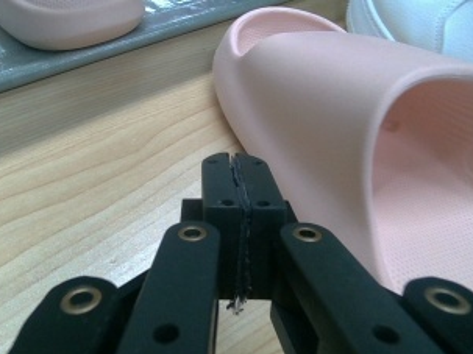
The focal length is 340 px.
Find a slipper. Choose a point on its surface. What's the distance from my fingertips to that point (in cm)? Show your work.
Where the fingertips would meet: pixel (224, 172), depth ≈ 10.8 cm
Slipper: pixel (56, 25), depth ≈ 18.8 cm
Ahead = object depth - fingertip depth = 18.8 - 10.8 = 8.0 cm
Right of the fingertips ≈ -9.0 cm
Down from the fingertips ≈ -8.6 cm
Distance = √(ahead² + right² + down²) = √(8.0² + (-9.0)² + (-8.6)²) = 14.8 cm
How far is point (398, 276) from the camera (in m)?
0.132
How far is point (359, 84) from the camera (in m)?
0.121
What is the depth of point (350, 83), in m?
0.124
